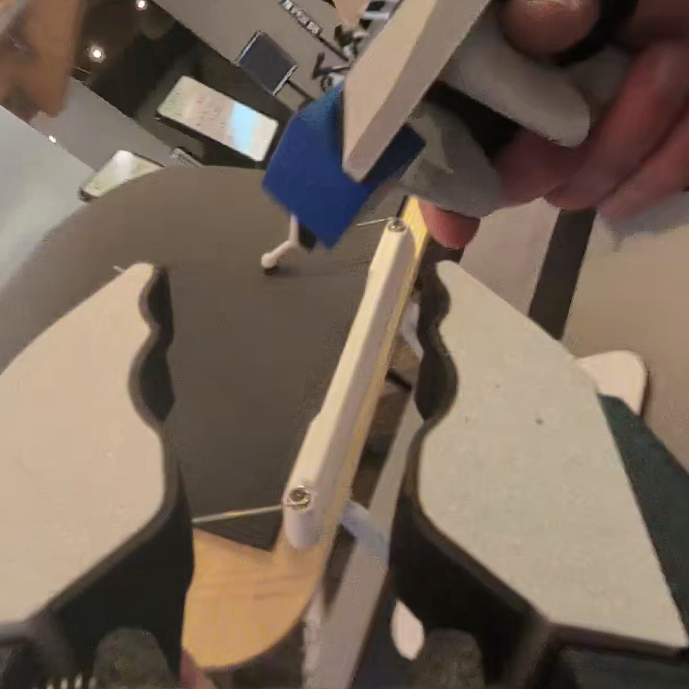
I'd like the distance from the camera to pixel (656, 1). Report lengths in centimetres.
19.1 centimetres.
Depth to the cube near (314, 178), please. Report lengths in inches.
5.6 inches.
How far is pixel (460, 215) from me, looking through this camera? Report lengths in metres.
0.198 metres.
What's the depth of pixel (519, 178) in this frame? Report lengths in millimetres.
204 millimetres.
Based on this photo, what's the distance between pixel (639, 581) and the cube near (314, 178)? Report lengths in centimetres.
10.4 centimetres.
